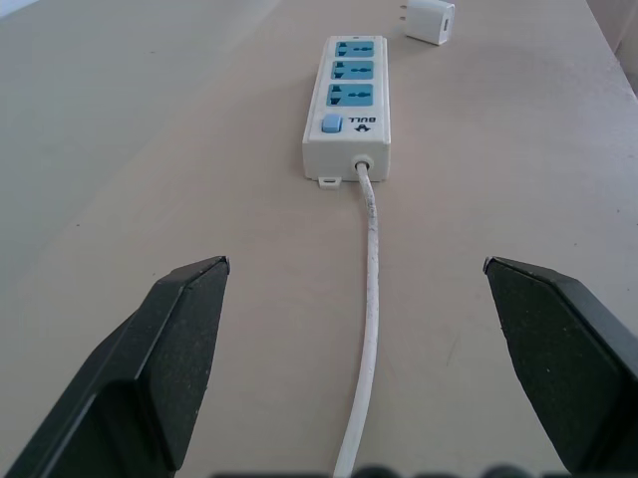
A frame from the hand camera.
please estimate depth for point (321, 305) I'd estimate 195 mm.
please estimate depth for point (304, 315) I'd estimate 191 mm.
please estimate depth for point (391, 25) I'd estimate 426 mm.
